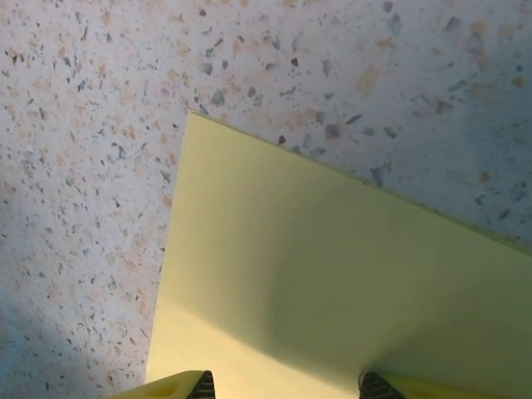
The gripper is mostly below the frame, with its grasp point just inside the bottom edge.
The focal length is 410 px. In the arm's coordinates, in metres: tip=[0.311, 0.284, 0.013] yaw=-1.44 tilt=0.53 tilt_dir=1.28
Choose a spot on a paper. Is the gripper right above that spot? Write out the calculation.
Paper: at (306, 277)
Where the gripper would land: (307, 376)
Error right in the picture ≈ 0.000 m
Error up in the picture ≈ 0.025 m
Picture right, in the arm's axes = (cos(yaw), sin(yaw)) = (cos(-1.44), sin(-1.44)) = (0.130, -0.991)
Picture up, in the arm's axes = (-sin(yaw), cos(yaw)) = (0.991, 0.130)
Move = error right × picture right + error up × picture up = 0.000 × (0.130, -0.991) + 0.025 × (0.991, 0.130) = (0.025, 0.003) m
Goal = tip + move = (0.311, 0.284) + (0.025, 0.003) = (0.336, 0.287) m
Length of the move = √(0.025² + 0.003²) = 0.025 m
Lined up (within 0.02 m)? 0.025 ≥ 0.02, so no
